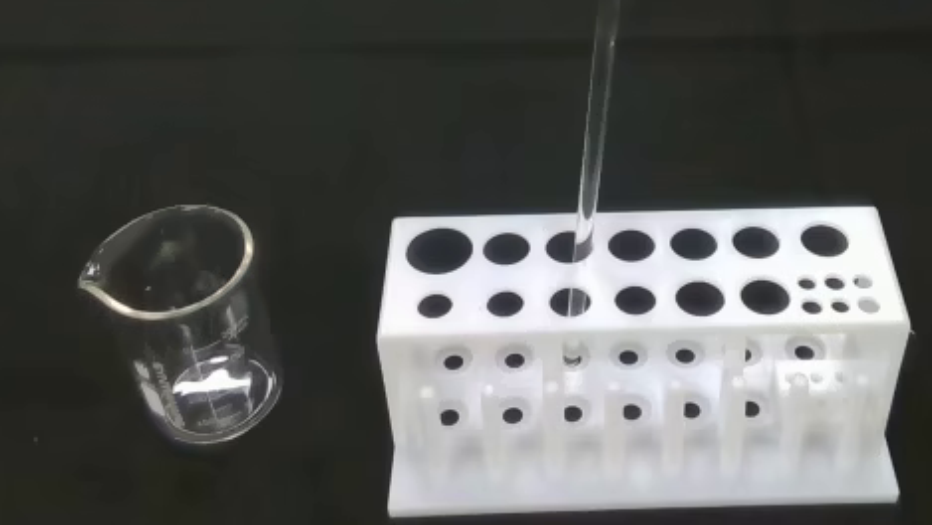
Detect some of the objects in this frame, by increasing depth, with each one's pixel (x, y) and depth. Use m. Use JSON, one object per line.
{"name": "white test tube rack", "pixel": [740, 356], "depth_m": 0.530}
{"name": "glass beaker", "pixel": [177, 287], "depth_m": 0.577}

